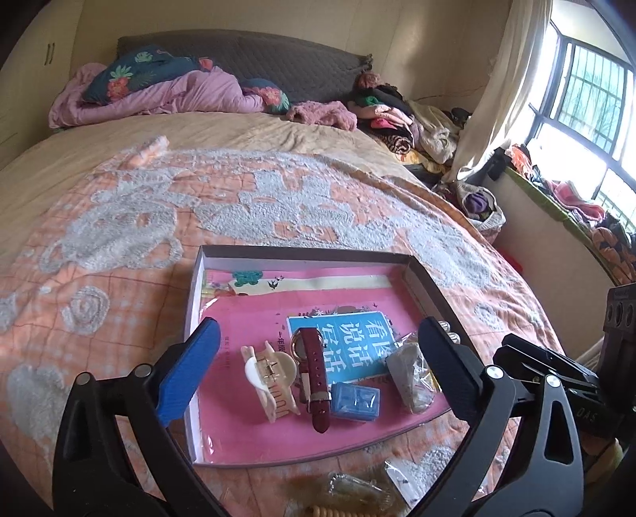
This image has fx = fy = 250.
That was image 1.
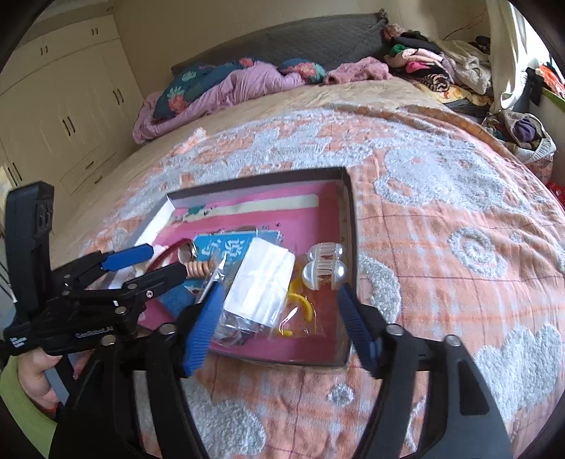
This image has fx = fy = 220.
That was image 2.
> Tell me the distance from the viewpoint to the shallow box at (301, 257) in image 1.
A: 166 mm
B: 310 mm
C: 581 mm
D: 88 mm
B
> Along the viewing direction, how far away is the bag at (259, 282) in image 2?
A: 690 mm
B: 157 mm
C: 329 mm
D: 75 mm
B
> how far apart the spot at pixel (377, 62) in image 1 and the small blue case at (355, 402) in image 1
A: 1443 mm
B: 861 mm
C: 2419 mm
C
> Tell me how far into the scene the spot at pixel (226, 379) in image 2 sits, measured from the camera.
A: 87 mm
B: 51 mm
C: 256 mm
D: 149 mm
D
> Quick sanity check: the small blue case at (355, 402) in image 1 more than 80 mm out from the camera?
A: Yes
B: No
A
